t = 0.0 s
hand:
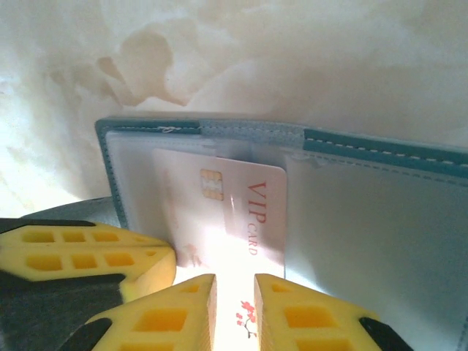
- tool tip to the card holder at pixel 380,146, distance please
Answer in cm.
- Around 6.1 cm.
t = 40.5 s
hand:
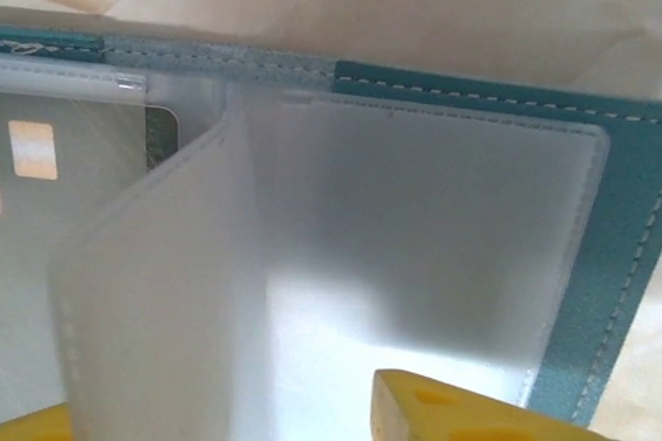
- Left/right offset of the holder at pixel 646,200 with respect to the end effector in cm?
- Right 6.9 cm.
